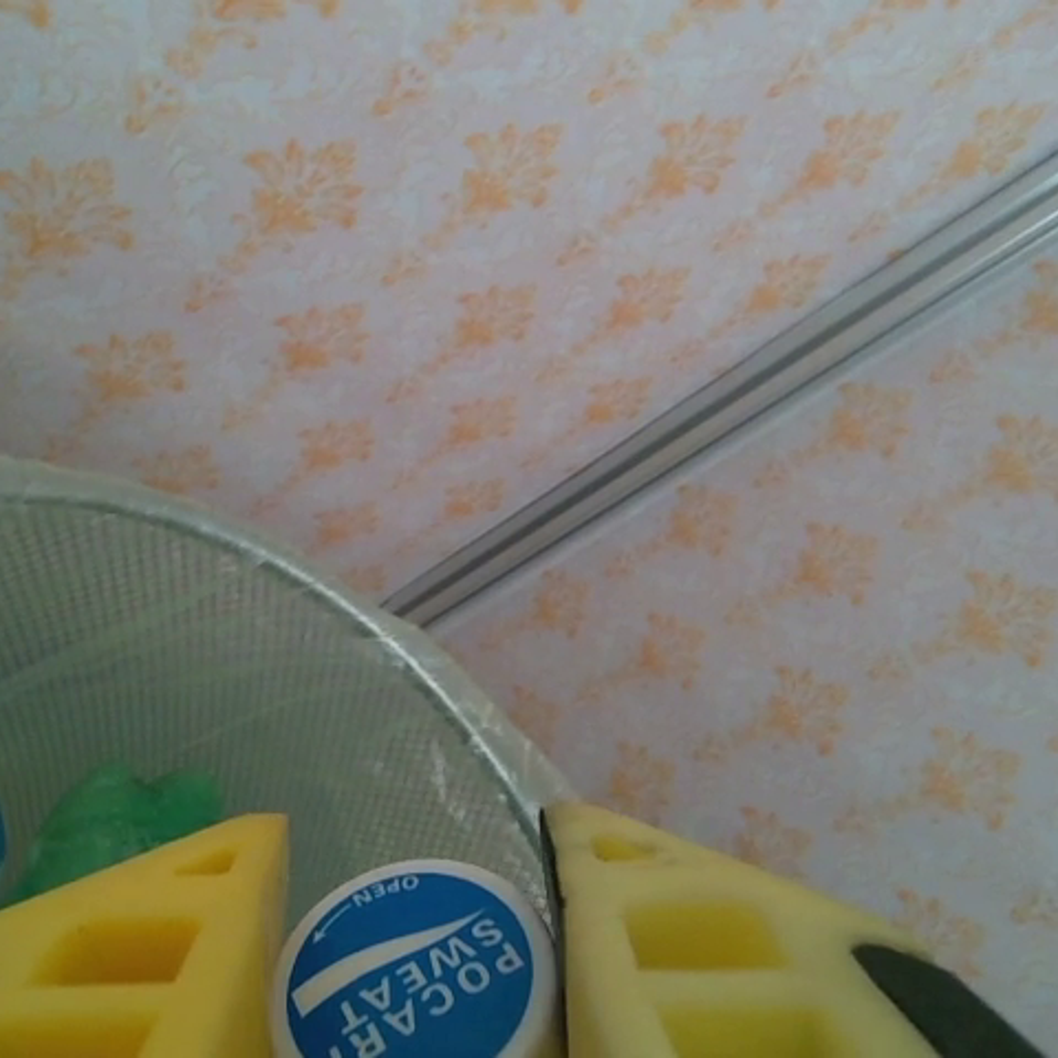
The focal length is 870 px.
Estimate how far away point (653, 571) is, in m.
0.62
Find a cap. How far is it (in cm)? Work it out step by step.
Pixel: (417, 970)
Endpoints: (283, 958), (549, 958)
Size in the image = 549 - 283 = 266 px
True size ≈ 2.4 cm
Depth = focal length × true size / size in the image = 870 × 2.4 / 266 = 7.8 cm
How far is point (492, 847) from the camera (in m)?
0.25
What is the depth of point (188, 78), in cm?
30.5
